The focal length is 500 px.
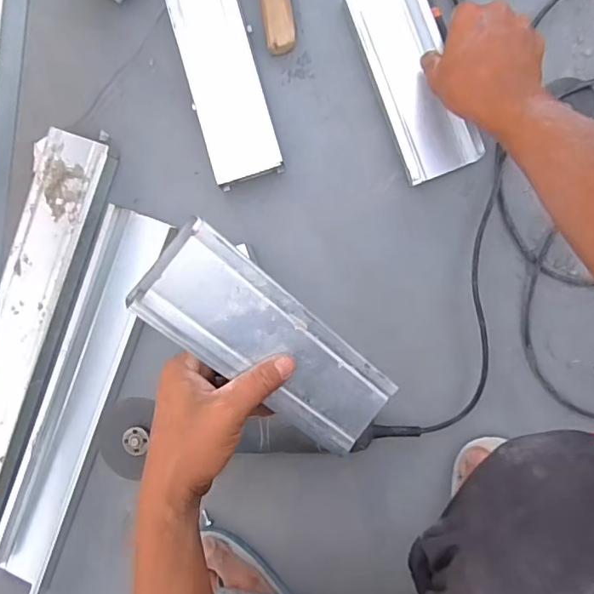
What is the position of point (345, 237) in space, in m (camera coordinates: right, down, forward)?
(0.055, -0.068, 0.580)

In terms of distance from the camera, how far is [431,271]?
1.896ft

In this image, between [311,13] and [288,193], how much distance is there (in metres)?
0.207

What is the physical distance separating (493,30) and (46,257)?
526 millimetres

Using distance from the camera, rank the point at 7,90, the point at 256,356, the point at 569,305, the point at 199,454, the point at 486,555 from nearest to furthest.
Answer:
1. the point at 486,555
2. the point at 199,454
3. the point at 256,356
4. the point at 7,90
5. the point at 569,305

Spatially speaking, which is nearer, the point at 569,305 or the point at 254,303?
the point at 254,303

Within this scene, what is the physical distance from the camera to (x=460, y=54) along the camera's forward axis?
46.5cm

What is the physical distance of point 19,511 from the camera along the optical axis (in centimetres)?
63.0

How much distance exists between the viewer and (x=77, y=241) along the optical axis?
591 millimetres

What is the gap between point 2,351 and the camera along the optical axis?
1.923ft

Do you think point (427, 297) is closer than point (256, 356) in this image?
No

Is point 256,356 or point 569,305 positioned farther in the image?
point 569,305

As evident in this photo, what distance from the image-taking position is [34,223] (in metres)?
0.594

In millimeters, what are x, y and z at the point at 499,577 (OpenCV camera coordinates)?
(77, 106, 188)

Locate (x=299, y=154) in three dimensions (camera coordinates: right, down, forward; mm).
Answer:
(3, -165, 586)

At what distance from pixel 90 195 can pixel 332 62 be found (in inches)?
12.64

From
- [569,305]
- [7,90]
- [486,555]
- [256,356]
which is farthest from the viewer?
[569,305]

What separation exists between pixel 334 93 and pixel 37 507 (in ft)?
2.137

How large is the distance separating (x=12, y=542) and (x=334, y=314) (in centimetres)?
52.1

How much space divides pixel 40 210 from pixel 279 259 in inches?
11.51

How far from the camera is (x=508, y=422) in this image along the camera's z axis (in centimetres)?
55.8

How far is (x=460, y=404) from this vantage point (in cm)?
55.3

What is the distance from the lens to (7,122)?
0.455 meters
